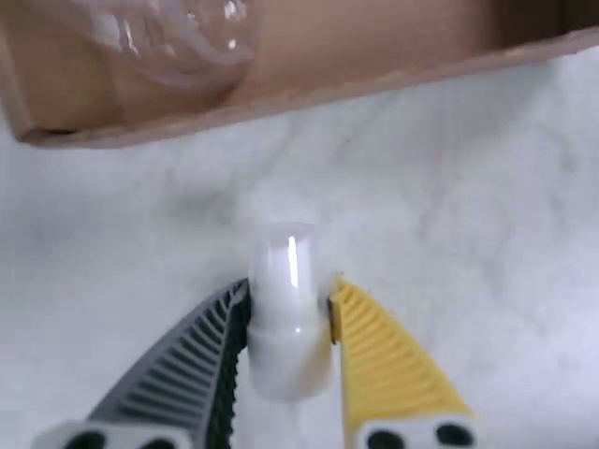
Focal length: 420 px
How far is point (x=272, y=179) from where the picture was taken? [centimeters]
14.9cm, roughly.
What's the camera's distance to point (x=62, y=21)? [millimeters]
111mm or so.
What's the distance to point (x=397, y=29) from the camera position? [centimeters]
It's about 14.4cm away.
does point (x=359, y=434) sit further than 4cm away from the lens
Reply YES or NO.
YES
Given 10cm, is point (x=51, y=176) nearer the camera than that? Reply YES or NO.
NO
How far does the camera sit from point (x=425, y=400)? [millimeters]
I'd estimate 85mm.
